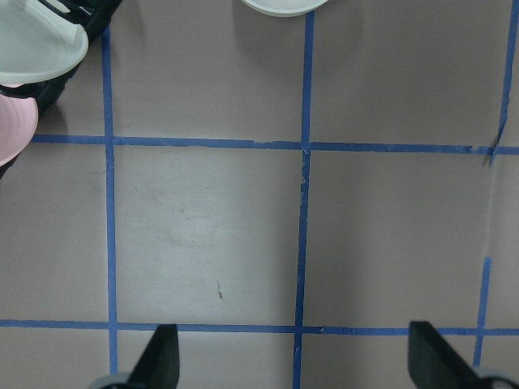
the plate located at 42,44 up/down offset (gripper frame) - 18.6 cm up
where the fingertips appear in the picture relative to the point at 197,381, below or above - above
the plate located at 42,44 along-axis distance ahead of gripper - 23.7 cm
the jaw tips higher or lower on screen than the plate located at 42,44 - lower
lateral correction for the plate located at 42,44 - left
